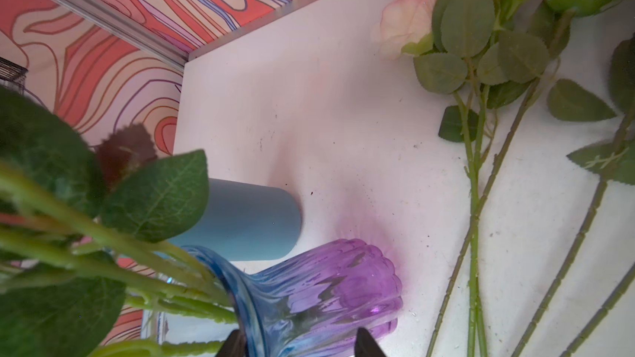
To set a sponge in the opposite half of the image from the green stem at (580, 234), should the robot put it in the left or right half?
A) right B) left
B
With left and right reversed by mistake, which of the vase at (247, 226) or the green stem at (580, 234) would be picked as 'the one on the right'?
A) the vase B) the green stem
A
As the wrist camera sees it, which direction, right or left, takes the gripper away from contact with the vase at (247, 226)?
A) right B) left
A
